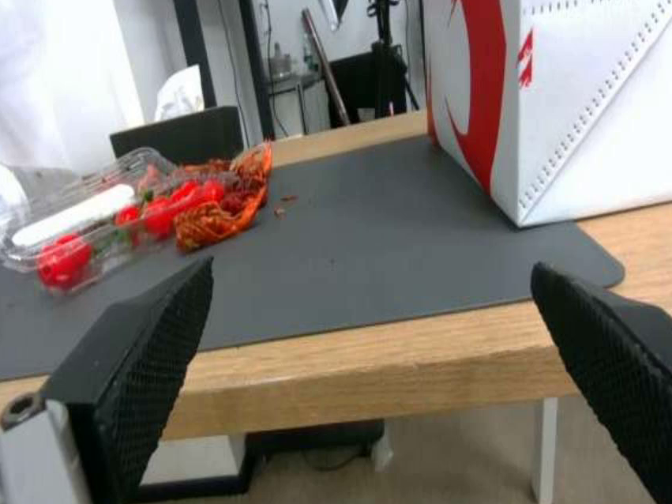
Q1. Which is the closer of the two, the point at (x=528, y=411) or the point at (x=267, y=131)? Reply in plain English.
A1. The point at (x=528, y=411) is closer.

Q2. Tell me the distance from the viewpoint to the point at (x=223, y=287). [inches] Reply in plain English.
A2. It's 10.6 inches away.

Q3. Say how far the point at (x=445, y=359) is from the point at (x=223, y=287). [inches] Reply in plain English.
A3. Roughly 6.6 inches.

